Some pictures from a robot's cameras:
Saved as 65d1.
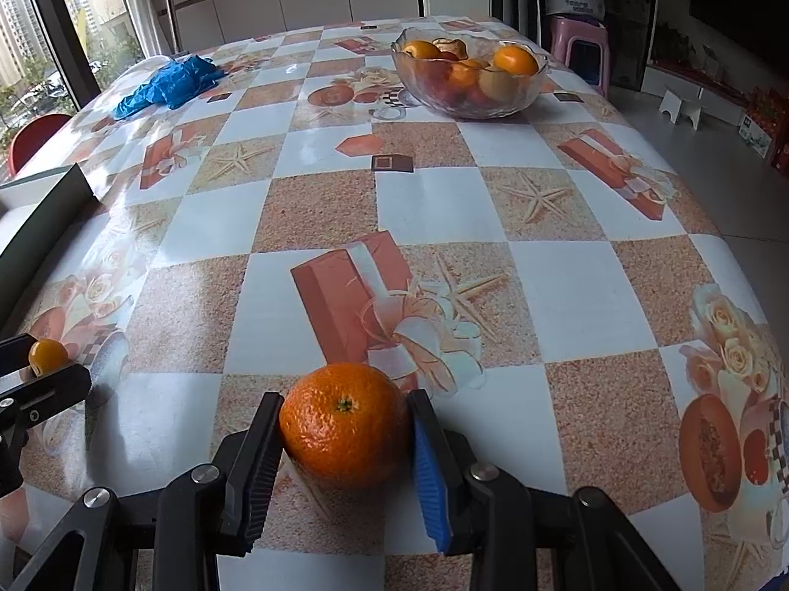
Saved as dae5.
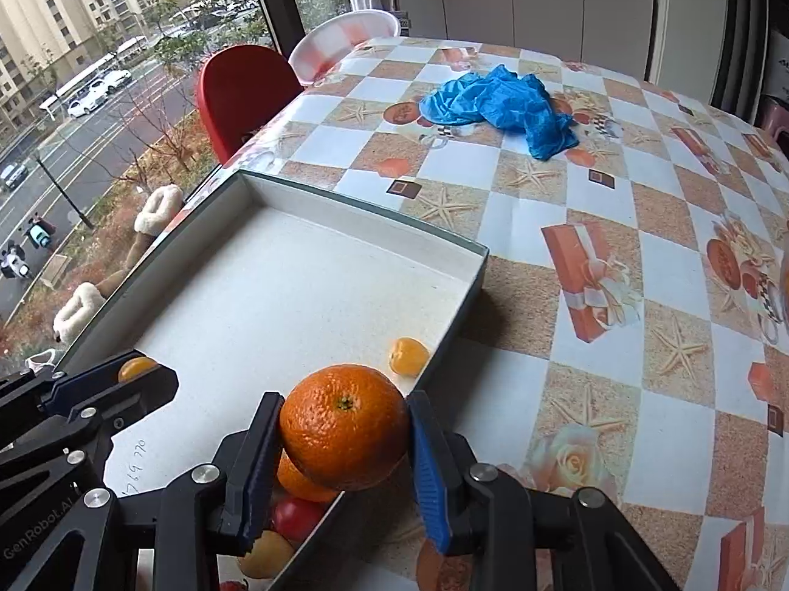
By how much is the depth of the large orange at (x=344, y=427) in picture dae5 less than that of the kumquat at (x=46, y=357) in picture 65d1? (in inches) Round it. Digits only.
2
